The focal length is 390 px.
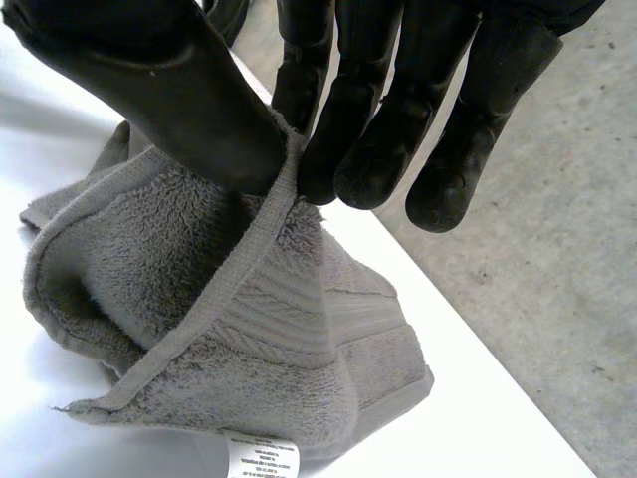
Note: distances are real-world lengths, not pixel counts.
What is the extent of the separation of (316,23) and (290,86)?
2.2cm

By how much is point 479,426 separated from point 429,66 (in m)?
0.487

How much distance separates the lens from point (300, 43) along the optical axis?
5.47 inches

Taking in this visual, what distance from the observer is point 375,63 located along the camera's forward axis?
0.131 metres

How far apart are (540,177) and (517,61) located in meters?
0.580

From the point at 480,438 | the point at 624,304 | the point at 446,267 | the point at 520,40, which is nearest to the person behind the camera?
the point at 520,40

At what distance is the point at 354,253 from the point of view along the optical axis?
58.9 cm

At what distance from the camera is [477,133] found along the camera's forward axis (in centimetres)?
10.9

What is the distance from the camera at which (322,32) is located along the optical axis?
138 mm

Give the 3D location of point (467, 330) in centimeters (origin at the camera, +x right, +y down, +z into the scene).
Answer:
(25.0, 15.5, 64.2)

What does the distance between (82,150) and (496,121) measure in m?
0.407

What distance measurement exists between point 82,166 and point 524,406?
657mm

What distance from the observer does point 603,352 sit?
0.558 meters

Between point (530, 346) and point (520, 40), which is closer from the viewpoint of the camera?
point (520, 40)

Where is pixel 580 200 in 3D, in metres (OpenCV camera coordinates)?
(0.388, -0.051, 0.568)

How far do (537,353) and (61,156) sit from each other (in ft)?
2.246

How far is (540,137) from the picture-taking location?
594 millimetres

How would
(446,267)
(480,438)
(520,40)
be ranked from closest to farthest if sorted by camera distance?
(520,40) → (480,438) → (446,267)

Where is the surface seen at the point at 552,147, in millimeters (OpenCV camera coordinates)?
(358, -132, 586)

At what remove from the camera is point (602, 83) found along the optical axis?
0.550 metres

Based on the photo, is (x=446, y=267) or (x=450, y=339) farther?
(x=446, y=267)

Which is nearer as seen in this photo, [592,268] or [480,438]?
[480,438]

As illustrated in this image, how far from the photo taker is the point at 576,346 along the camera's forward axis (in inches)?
22.65
